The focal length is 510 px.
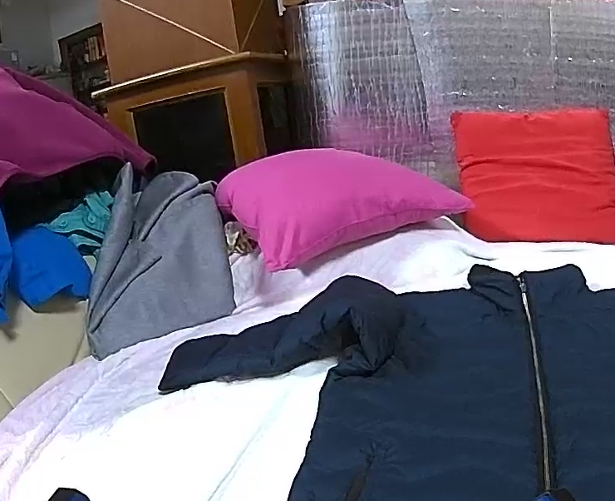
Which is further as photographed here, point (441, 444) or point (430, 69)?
point (430, 69)

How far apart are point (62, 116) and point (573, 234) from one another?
1119 millimetres

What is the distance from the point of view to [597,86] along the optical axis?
1171mm

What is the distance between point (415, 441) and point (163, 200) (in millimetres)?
772

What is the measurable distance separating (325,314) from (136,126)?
975 millimetres

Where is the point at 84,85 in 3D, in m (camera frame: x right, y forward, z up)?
(-2.281, 4.791, 1.805)

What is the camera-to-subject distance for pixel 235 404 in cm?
59.8

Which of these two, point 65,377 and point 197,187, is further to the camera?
point 197,187

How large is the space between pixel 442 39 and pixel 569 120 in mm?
392

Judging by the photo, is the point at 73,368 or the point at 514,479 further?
the point at 73,368

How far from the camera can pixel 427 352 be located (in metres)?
0.647

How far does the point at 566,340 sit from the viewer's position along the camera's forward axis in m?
0.608

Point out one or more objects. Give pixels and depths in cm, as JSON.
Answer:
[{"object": "navy quilted jacket", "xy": [526, 441], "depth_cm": 45.0}, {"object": "white blanket", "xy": [160, 441], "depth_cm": 54.9}, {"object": "silver foil panel", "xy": [476, 58], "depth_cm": 125.6}]

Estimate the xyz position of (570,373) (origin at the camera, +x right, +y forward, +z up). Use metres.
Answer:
(0.316, 0.541, -0.135)

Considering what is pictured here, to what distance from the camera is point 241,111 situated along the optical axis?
125.3 cm

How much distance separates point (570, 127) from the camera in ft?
3.876

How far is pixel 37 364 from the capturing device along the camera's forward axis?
28.24 inches

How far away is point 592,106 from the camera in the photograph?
119.5 cm
